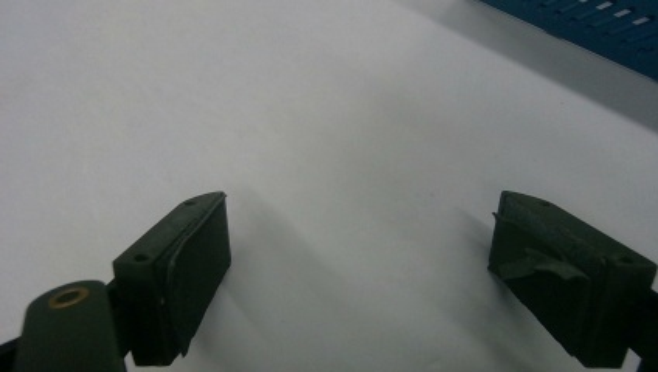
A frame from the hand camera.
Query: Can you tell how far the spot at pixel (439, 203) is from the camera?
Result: ~112 mm
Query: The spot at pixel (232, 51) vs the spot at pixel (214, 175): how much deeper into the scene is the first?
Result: ~24 mm
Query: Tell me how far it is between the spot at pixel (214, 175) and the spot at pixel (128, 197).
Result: ~31 mm
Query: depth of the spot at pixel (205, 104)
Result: ~131 mm
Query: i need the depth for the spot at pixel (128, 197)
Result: ~117 mm
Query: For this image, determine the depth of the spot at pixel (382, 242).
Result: ~108 mm
